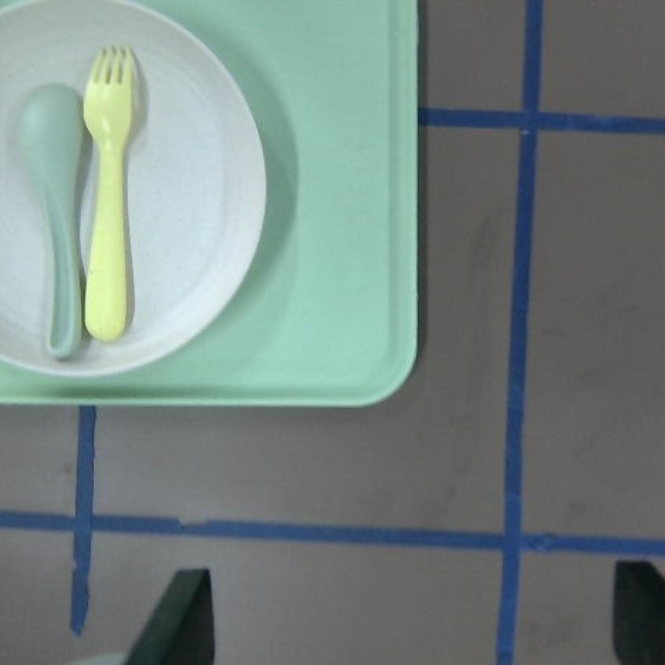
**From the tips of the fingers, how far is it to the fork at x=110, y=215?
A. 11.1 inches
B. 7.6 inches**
A

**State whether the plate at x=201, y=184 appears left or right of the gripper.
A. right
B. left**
B

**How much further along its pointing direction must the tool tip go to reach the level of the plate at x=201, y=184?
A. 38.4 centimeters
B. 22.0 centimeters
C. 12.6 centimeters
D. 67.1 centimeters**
B

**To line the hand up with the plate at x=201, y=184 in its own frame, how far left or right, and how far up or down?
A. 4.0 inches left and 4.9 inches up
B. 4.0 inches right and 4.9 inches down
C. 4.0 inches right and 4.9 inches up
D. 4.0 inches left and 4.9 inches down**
A

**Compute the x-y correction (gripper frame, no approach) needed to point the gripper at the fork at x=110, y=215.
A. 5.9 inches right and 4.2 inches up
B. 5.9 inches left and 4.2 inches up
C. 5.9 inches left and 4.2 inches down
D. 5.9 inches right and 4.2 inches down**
B

